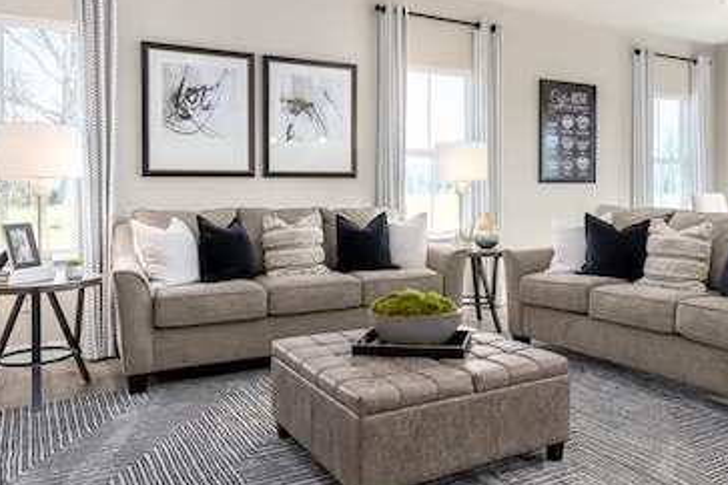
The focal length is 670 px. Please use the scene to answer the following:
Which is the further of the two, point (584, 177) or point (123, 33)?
point (584, 177)

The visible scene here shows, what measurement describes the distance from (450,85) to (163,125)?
245cm

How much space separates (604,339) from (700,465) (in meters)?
1.18

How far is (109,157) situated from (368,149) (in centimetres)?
187

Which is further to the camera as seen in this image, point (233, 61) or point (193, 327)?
point (233, 61)

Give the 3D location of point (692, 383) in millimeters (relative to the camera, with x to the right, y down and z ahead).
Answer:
(1607, 690, 3145)

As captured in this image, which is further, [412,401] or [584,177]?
[584,177]

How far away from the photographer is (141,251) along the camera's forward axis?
3999 mm

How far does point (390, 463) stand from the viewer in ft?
7.21

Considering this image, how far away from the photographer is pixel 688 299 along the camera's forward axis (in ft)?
10.5

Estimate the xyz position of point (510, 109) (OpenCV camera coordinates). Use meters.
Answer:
(1.35, -1.23, 5.92)

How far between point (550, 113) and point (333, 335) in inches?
159

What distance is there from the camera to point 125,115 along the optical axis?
14.7 feet

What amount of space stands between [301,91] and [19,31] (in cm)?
180

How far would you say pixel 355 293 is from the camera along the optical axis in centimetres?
413

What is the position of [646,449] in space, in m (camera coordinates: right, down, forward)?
(1.15, 0.84, 2.66)

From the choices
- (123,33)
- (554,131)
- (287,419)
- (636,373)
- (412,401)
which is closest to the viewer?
(412,401)

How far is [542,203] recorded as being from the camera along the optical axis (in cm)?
619

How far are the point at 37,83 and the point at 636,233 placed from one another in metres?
3.82

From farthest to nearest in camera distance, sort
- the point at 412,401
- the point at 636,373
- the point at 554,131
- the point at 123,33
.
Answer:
1. the point at 554,131
2. the point at 123,33
3. the point at 636,373
4. the point at 412,401

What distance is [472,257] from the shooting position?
473 centimetres

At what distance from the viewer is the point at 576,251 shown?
4180mm

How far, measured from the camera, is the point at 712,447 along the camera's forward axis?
8.72 ft
